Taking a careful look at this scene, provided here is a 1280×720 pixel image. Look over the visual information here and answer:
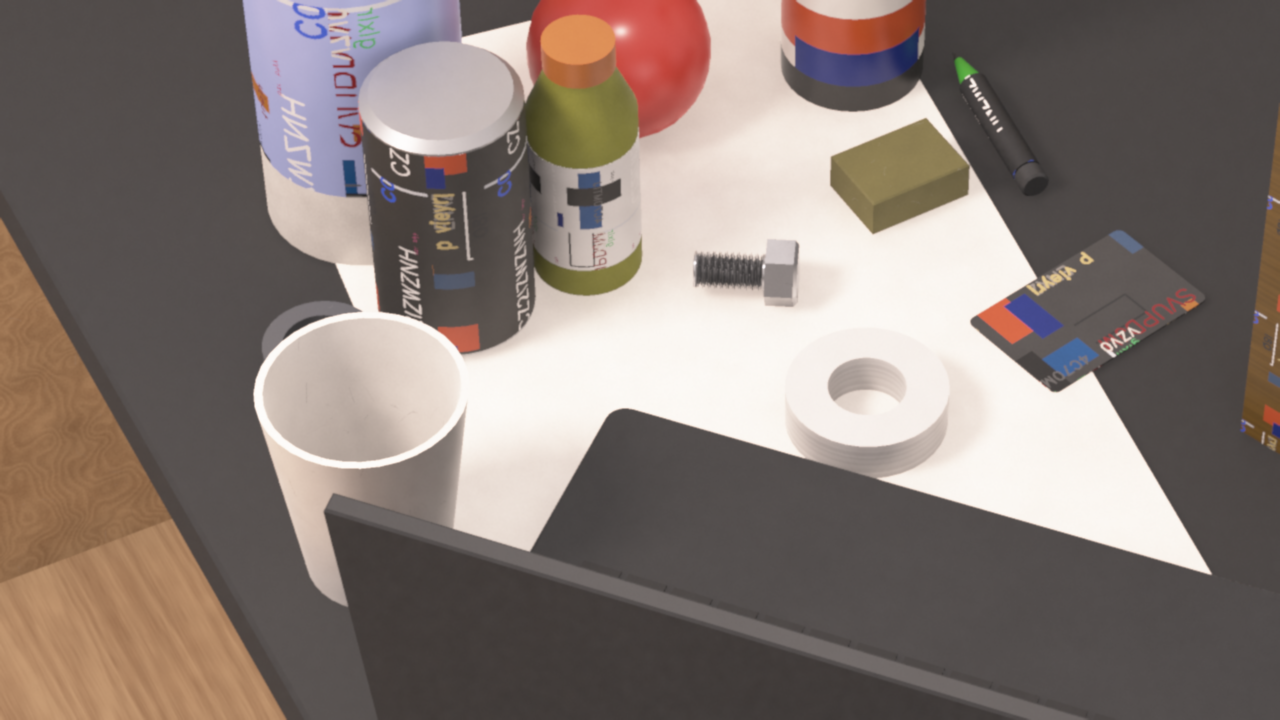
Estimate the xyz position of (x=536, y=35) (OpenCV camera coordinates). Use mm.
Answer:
(-44, -138, 1784)

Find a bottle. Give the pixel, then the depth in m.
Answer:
(583,161), 1.695 m

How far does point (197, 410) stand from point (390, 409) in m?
0.110

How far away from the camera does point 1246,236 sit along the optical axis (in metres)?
1.769

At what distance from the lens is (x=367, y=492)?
1.571 metres

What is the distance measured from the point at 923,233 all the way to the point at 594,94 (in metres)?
0.174

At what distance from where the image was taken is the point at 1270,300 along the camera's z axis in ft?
5.350

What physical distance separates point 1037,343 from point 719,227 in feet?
0.488

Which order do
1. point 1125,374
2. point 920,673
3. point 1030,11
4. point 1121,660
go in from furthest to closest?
point 1030,11 > point 1125,374 > point 1121,660 > point 920,673

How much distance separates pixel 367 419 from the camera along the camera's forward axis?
5.393ft

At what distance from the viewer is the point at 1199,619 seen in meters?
1.606

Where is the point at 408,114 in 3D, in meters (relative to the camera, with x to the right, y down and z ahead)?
(-0.091, -0.097, 1.651)

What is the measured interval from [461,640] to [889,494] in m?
0.267

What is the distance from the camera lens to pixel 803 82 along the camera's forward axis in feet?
5.990

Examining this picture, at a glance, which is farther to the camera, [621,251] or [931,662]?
[621,251]

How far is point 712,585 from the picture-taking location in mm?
1623

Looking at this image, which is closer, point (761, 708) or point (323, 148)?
point (761, 708)

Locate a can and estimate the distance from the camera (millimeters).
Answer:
(449, 192), 1656 millimeters

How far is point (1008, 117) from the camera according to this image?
180.6 cm
